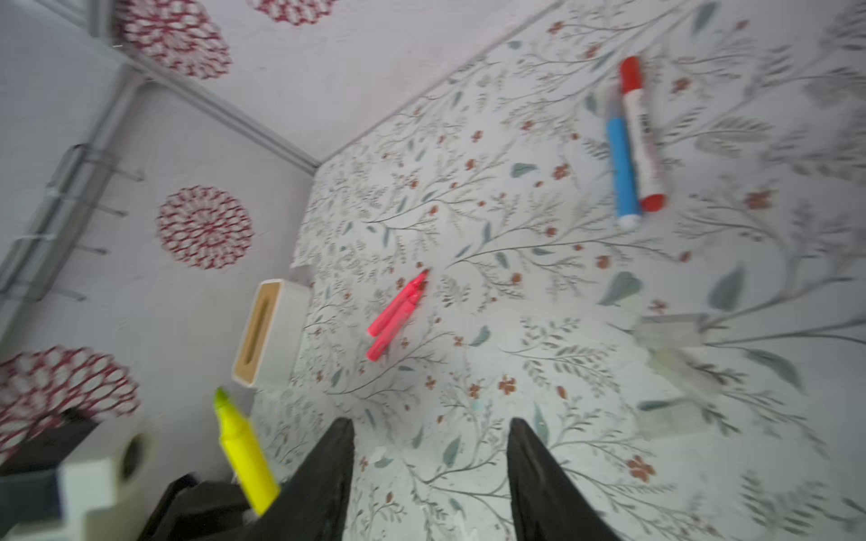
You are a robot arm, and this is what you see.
A tool is carried from the blue pen seen at (618, 132) straight over to the yellow pen seen at (239, 442). Does it head right or left in the picture? Return JSON.
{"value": "left"}
Which side of the image, right or left, is nearer to the blue pen seen at (618, 132)? Return JSON.
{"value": "right"}
Dragging both straight at the camera, does the blue pen seen at (618, 132) reach it after the yellow pen seen at (239, 442)? Return JSON.
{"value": "yes"}
If a grayscale depth render shows close things white and distant things black, which would be whiter, the blue pen seen at (618, 132) or the yellow pen seen at (239, 442)? Return JSON.
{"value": "the yellow pen"}
Which side of the frame, left or right, is free of the yellow pen seen at (239, 442)? Return JSON.
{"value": "right"}
